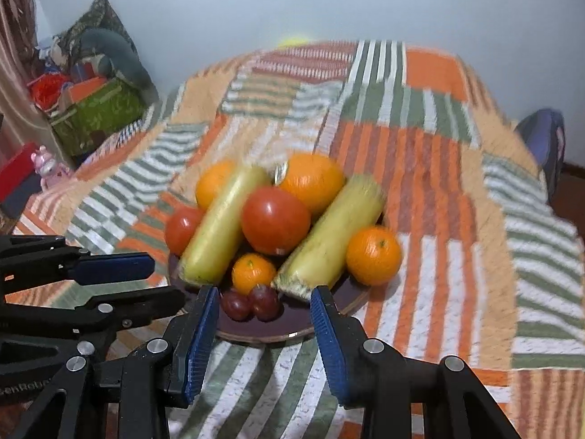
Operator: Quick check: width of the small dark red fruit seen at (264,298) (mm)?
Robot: About 19 millimeters across.
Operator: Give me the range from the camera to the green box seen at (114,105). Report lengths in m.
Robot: Roughly 1.285 meters.
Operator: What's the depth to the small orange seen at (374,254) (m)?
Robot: The small orange seen at (374,254) sits about 0.157 meters away.
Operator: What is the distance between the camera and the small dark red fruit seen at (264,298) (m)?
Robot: Approximately 0.179 meters.
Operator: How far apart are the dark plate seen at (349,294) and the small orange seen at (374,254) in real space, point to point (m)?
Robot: Around 0.035 meters, point to point.
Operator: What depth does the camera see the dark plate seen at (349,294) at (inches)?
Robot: The dark plate seen at (349,294) sits about 6.9 inches away.
